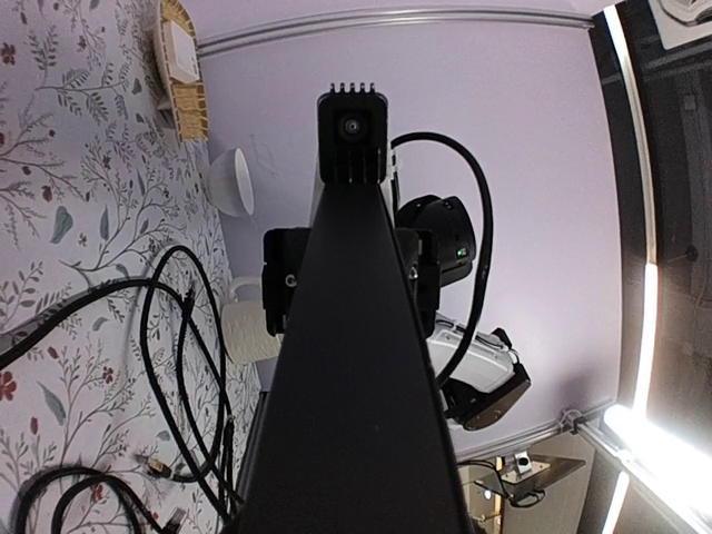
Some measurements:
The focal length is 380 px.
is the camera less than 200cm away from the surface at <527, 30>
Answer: yep
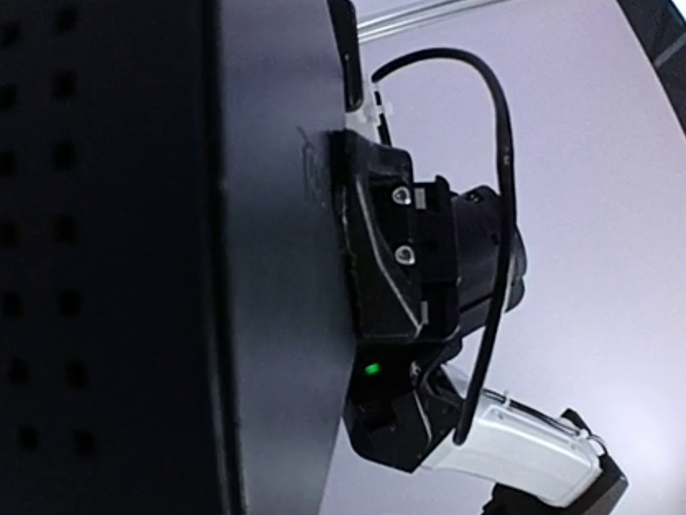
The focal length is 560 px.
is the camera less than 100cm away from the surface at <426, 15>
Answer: yep
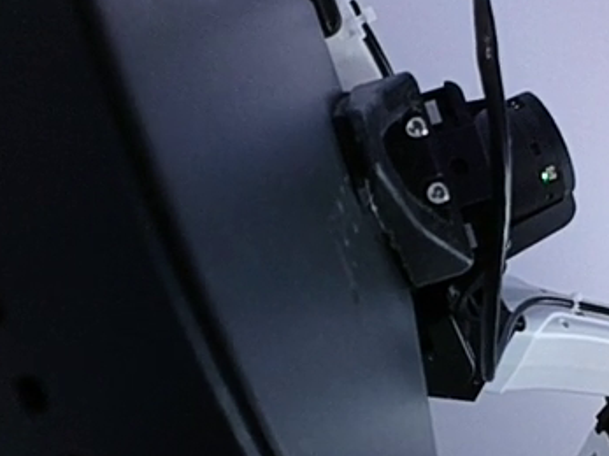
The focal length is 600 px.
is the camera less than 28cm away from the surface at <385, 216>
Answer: yep
